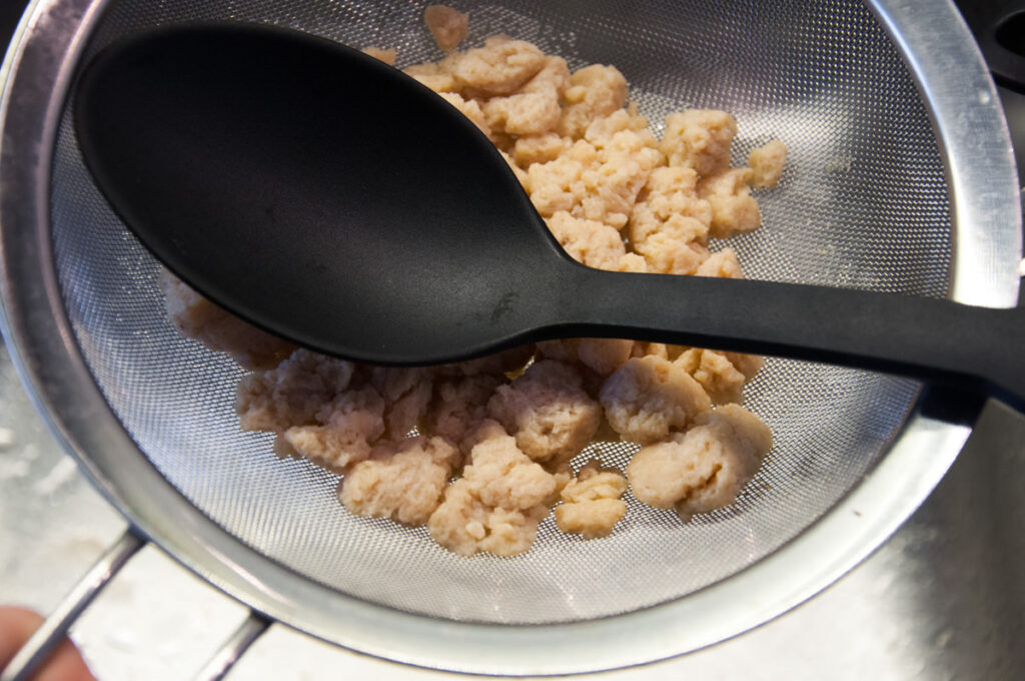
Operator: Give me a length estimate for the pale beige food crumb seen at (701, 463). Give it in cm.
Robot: 3.0 cm
